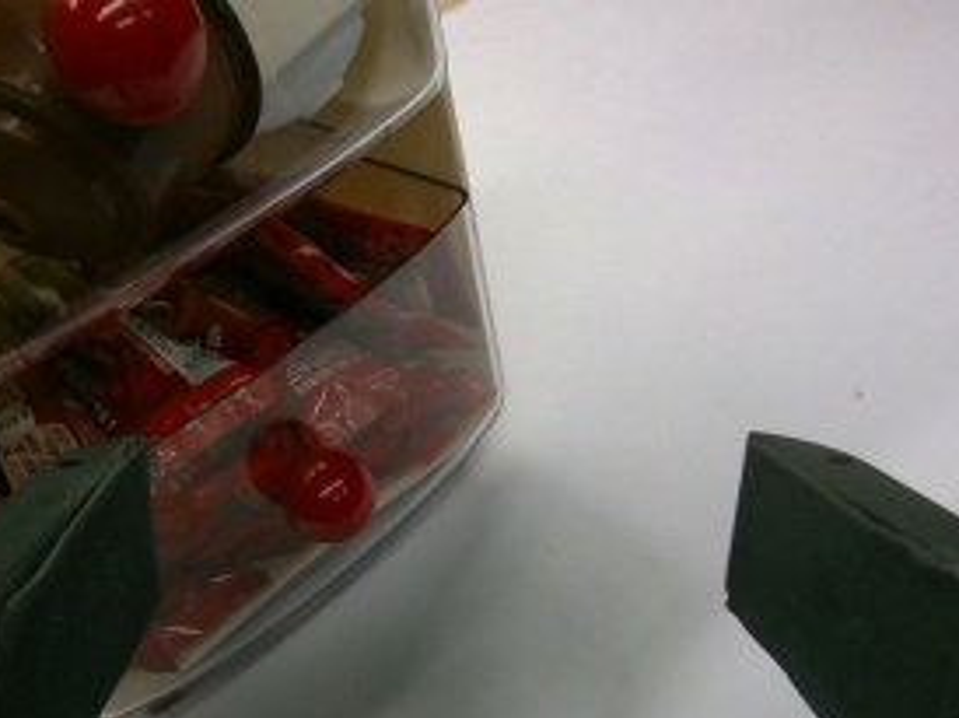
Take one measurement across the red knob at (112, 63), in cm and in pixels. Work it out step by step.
Real span ≈ 1.6 cm
Edge pixels: (54, 63), (204, 63)
Span in pixels = 204 - 54 = 150 px
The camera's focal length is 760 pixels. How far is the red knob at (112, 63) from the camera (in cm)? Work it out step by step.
Distance = focal length * real span / span in pixels = 760 * 1.6 / 150 = 8.1 cm
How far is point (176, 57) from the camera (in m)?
0.08
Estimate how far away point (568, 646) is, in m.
0.17
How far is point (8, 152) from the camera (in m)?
0.10
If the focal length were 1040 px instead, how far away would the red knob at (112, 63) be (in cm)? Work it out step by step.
Distance = focal length * real span / span in pixels = 1040 * 1.6 / 150 = 11.1 cm
